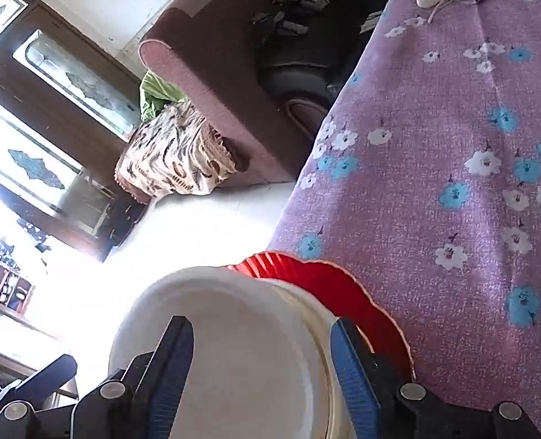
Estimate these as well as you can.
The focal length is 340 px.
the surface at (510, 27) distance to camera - 24.6 cm
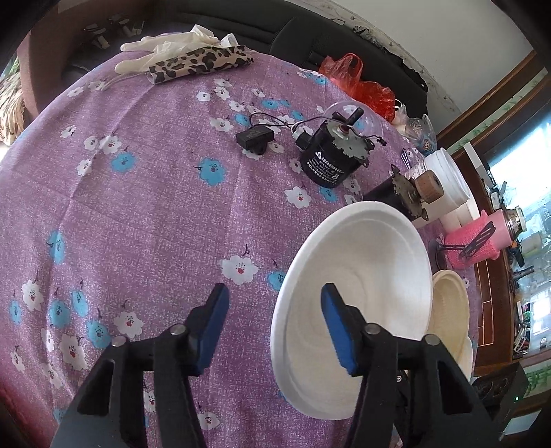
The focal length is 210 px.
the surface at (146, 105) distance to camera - 17.0 cm
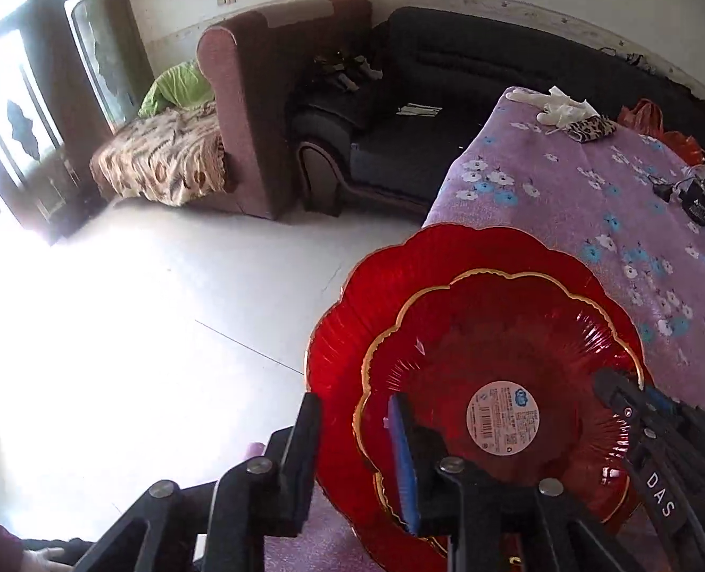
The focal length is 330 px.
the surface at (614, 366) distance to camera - 14.3 cm
